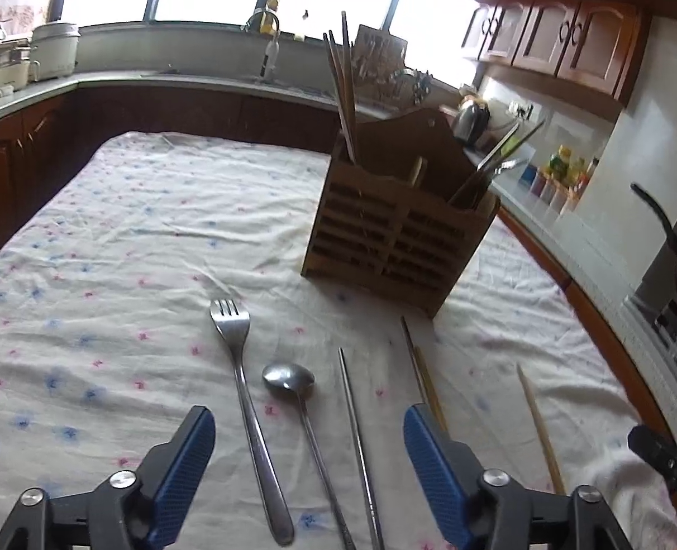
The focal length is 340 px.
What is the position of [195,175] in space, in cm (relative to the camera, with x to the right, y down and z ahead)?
(-20.5, -15.1, 47.1)

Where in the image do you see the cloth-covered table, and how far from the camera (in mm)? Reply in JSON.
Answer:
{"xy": [94, 297], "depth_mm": 233}

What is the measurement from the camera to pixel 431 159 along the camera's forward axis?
0.313 meters

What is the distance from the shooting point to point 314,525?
0.155 meters

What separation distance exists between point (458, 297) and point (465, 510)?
34.8 centimetres

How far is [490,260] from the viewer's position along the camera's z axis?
20.50 inches

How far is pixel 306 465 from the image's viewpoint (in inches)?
7.30

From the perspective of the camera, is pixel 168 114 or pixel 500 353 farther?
pixel 168 114

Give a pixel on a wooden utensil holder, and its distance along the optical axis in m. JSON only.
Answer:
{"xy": [395, 235], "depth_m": 0.300}

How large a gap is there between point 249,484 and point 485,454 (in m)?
0.175

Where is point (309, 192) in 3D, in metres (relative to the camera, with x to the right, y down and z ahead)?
(-0.041, -0.121, 0.505)

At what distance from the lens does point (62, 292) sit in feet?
0.740

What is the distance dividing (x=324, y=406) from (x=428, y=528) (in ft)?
0.357

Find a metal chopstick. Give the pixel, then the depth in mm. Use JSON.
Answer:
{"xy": [365, 481], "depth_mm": 186}

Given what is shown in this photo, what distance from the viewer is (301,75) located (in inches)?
70.49

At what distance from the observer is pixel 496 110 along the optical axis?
186.3cm

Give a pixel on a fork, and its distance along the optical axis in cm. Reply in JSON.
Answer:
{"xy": [247, 414], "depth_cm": 20.1}

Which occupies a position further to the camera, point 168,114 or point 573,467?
point 168,114

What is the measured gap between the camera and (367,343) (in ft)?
0.940

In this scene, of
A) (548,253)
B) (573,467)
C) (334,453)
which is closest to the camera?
(334,453)

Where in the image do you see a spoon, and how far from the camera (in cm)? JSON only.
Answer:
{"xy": [306, 431], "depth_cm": 20.5}

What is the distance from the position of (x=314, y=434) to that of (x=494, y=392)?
176mm
